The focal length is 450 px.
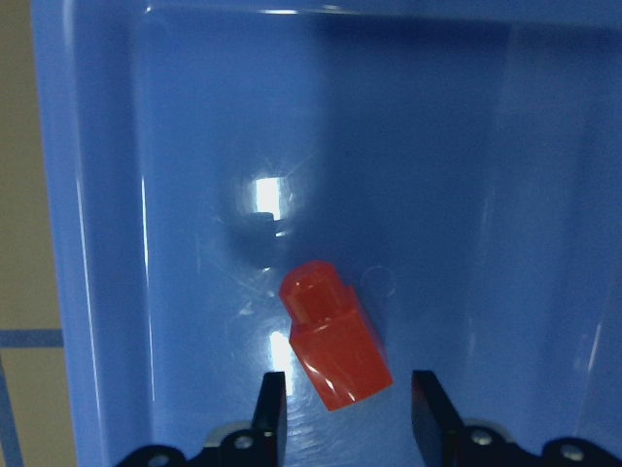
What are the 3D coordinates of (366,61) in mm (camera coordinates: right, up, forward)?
(22, 70, 183)

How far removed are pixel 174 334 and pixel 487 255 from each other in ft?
0.489

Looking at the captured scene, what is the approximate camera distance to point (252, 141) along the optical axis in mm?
191

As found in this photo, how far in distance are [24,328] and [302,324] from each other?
136 mm

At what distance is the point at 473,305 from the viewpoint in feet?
0.689

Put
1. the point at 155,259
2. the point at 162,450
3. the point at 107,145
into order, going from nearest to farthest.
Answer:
the point at 162,450 < the point at 107,145 < the point at 155,259

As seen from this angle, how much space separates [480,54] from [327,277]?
110 mm

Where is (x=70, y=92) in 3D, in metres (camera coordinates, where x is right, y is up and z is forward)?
(-0.087, 0.051, 0.161)

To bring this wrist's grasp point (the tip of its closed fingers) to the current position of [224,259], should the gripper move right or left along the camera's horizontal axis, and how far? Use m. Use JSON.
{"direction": "left", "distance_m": 0.052}

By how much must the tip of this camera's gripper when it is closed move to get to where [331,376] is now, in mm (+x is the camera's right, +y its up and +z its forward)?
(-5, 0, 23)

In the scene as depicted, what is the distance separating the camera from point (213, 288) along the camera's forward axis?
20.7 cm

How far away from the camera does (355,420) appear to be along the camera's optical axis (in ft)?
0.738

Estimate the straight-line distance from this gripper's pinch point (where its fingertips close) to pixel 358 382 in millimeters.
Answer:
25

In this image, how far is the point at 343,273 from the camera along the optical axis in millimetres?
206

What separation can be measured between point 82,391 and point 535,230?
8.23 inches

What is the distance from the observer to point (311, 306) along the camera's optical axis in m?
0.182

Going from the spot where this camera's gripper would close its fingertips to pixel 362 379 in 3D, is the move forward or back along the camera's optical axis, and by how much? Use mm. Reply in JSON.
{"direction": "forward", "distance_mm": 24}

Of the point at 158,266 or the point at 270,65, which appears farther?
the point at 158,266

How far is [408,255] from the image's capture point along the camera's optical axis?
0.668ft

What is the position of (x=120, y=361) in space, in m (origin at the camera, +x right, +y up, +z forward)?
(-0.086, -0.056, 0.199)

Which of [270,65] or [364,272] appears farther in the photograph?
[364,272]

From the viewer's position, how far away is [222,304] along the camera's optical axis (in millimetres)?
209

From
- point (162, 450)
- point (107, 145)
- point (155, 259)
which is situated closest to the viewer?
point (162, 450)

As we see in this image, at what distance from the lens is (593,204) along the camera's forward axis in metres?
0.199

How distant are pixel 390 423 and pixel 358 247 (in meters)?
0.093

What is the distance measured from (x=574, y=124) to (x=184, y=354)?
7.97 inches

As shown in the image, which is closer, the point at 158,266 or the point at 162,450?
the point at 162,450
